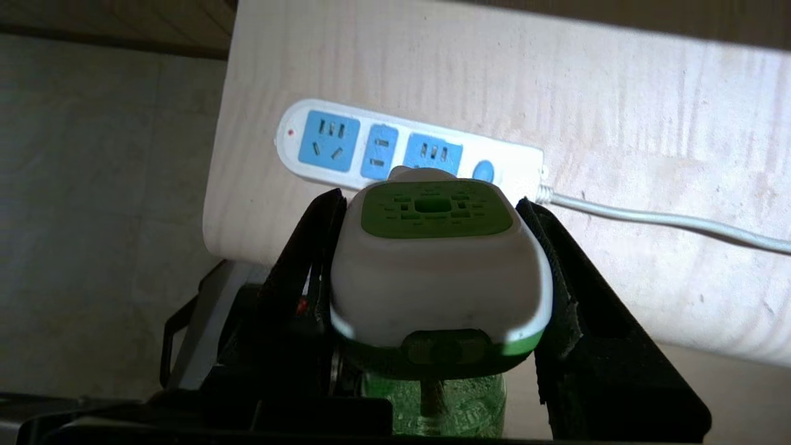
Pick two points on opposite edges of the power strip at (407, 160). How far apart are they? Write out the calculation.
Real size: about 17.9 cm
Opposite edges: (277, 132), (538, 188)
Size in pixels = sqrt((538 - 277)^2 + (188 - 132)^2) = 267 px
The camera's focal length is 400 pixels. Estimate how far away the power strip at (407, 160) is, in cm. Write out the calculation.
Distance from the camera = focal length * real size / size in pixels = 400 * 17.9 / 267 = 26.8 cm
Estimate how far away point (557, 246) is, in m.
0.096
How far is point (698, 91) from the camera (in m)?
0.267
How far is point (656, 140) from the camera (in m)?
0.270
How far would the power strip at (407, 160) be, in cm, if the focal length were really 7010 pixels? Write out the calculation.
Distance from the camera = focal length * real size / size in pixels = 7010 * 17.9 / 267 = 470.0 cm
